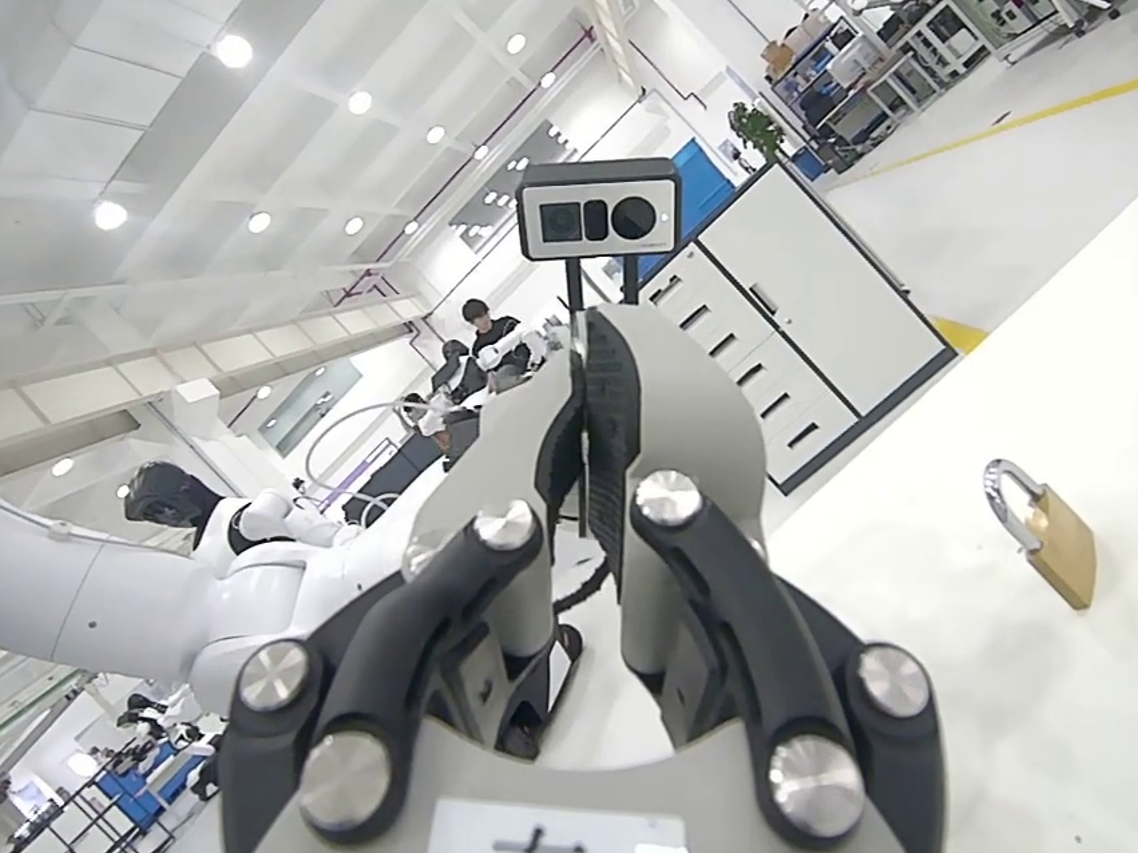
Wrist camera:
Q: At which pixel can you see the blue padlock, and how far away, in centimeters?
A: Not found
